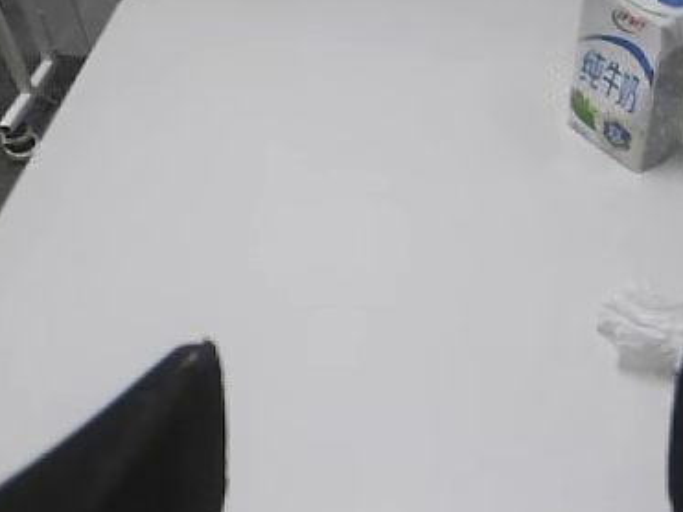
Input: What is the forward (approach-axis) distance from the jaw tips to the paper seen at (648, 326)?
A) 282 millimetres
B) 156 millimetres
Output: A
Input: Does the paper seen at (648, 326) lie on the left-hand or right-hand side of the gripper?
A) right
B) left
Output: A
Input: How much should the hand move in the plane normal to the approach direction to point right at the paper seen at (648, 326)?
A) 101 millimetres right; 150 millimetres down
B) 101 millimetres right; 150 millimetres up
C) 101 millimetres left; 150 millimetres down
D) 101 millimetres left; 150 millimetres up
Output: A
